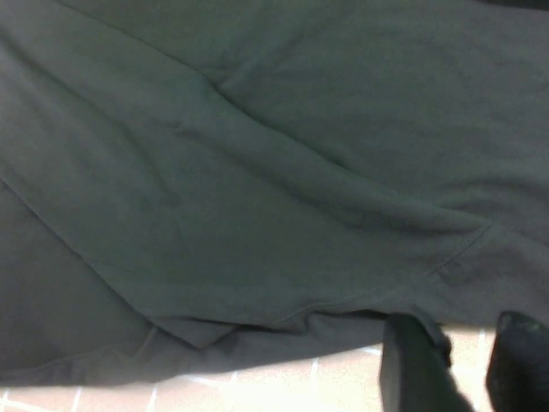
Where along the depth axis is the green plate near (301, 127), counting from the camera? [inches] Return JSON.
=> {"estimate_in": null}
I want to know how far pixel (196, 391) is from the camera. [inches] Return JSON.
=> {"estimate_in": 12.7}
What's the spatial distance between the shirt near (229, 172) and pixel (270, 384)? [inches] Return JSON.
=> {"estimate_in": 5.8}
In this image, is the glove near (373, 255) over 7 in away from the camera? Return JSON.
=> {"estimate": null}
